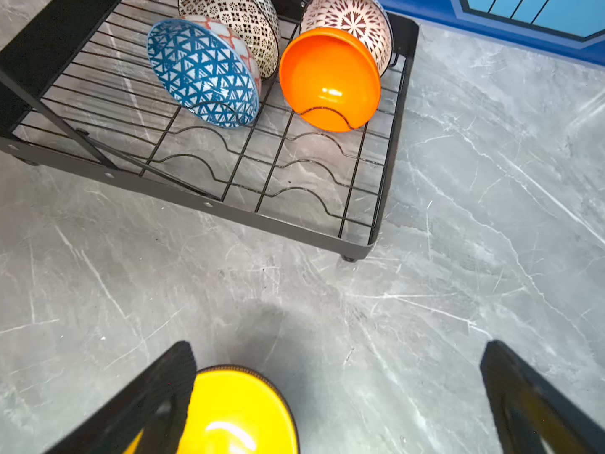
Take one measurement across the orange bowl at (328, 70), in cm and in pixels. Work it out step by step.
Actual size ≈ 11.3 cm
Edge pixels: (283, 94), (376, 66)
Size in the image = √((376 − 283)² + (94 − 66)²) = 97 px
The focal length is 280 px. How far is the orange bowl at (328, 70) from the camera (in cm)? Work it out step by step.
Depth = focal length × actual size / size in the image = 280 × 11.3 / 97 = 32.6 cm
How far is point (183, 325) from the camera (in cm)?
27.3
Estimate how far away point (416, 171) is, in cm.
36.1
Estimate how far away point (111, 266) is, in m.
0.286
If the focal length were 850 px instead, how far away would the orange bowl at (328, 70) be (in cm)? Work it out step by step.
Depth = focal length × actual size / size in the image = 850 × 11.3 / 97 = 99.0 cm
